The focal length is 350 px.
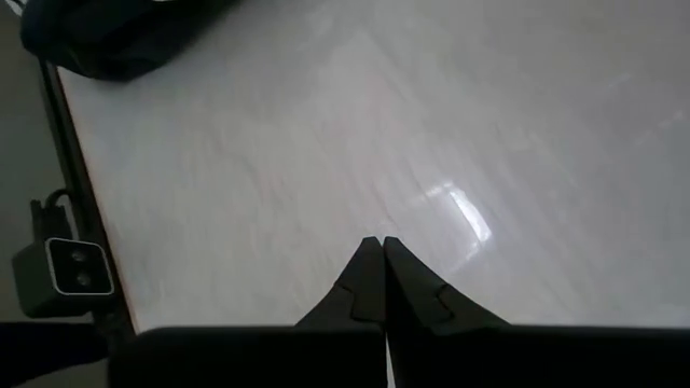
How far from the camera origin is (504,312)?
0.221 meters

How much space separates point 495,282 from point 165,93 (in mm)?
323

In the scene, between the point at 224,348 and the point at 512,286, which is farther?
the point at 512,286

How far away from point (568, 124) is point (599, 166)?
0.038 metres

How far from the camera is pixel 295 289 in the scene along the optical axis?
24.6 centimetres

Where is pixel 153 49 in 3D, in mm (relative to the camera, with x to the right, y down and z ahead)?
(-177, -134, 316)

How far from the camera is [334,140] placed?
0.923 ft

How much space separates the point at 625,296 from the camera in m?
0.215

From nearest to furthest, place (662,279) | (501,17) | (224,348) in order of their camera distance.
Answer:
(224,348)
(662,279)
(501,17)

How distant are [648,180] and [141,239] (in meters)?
0.377

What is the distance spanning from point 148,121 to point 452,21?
28.7cm

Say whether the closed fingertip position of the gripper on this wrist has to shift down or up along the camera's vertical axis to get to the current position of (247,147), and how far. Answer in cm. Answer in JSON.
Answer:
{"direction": "up", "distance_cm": 5.9}

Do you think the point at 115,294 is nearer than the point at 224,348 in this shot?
No

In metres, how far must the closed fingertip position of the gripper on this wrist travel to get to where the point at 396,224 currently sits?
0.144

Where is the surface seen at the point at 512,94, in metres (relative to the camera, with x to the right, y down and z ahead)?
(0.130, -0.080, 0.272)

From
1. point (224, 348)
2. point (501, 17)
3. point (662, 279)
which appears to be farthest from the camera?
point (501, 17)

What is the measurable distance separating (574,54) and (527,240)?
0.527 ft

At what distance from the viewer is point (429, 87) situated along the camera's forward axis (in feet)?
0.935

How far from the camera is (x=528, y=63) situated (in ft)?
0.915

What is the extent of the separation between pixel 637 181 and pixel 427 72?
0.559 feet

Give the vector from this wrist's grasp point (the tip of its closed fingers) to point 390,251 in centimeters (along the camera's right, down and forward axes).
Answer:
(0.1, -0.4, -1.7)

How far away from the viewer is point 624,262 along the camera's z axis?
0.728 ft

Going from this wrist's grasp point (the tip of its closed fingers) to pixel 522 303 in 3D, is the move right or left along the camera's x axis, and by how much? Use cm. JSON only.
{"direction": "right", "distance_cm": 10.2}

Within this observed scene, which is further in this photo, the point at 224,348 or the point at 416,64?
the point at 416,64

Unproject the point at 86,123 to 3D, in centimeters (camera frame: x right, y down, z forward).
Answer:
(-24.6, -6.8, 32.7)

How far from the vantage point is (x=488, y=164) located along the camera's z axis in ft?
0.840

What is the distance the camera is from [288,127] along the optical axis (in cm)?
29.2
